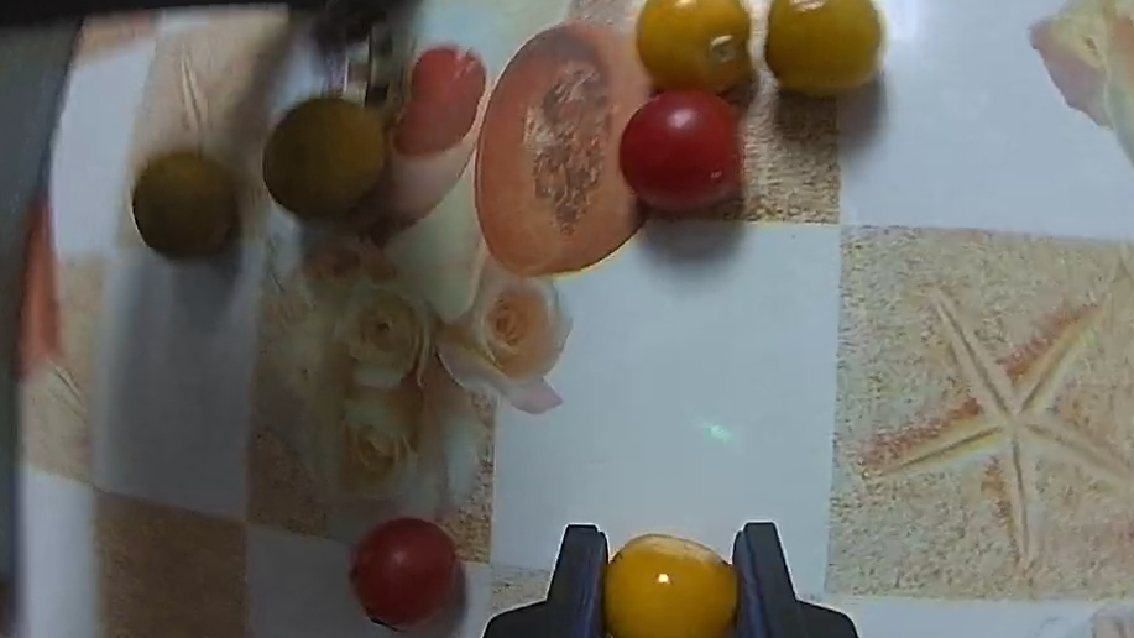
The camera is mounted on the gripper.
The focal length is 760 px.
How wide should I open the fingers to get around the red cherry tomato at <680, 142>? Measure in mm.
~20mm.
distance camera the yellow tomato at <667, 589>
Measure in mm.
~108mm.
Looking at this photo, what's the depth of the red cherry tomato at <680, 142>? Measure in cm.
~12.2cm.
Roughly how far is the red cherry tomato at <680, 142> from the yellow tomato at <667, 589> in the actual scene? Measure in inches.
~2.8in.
